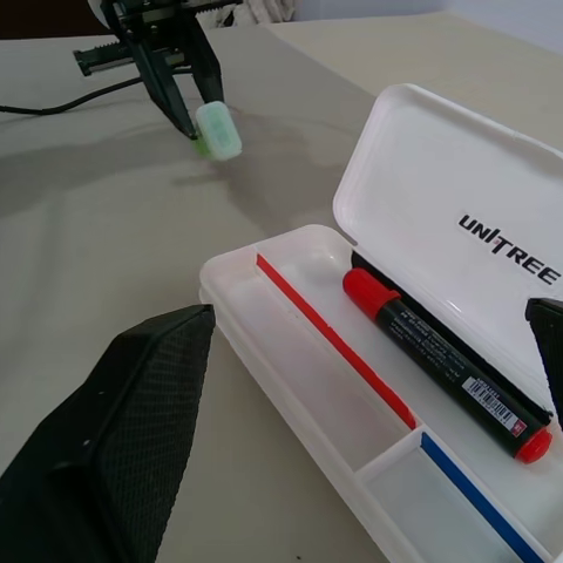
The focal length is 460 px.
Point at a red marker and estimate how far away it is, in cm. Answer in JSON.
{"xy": [504, 419], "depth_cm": 18.5}
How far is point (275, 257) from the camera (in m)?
0.260
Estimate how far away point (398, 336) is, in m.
0.221
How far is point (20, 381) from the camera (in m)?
0.211
